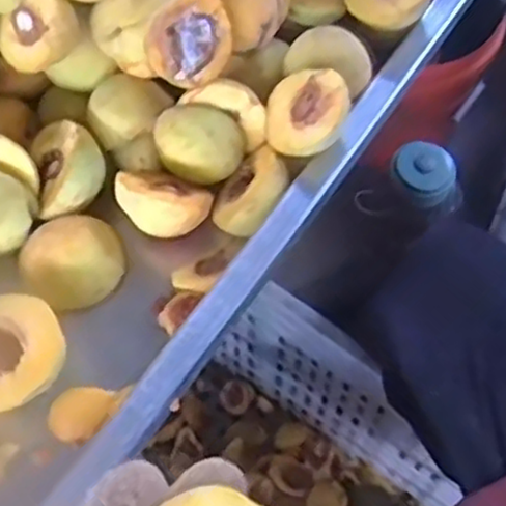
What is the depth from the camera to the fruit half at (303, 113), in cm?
52.4
